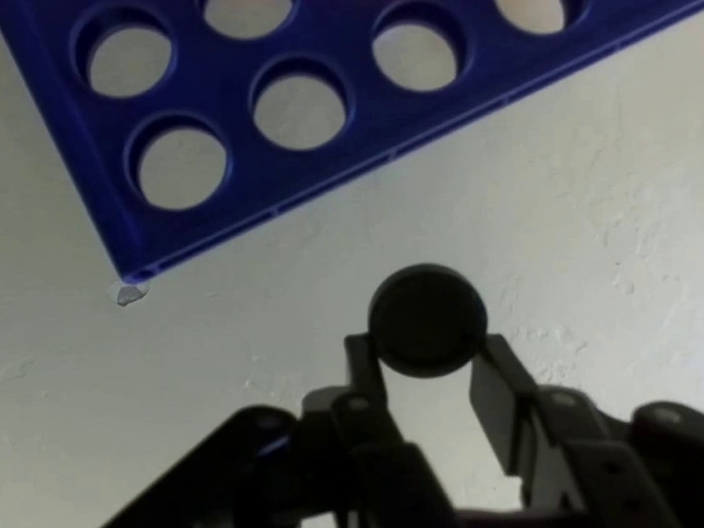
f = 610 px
Camera-to-dark flat round disc at (427, 319) range? Use cm. Answer: 16.9
Jaw opening for the dark flat round disc at (427, 319)? Use cm. Answer: 3.2
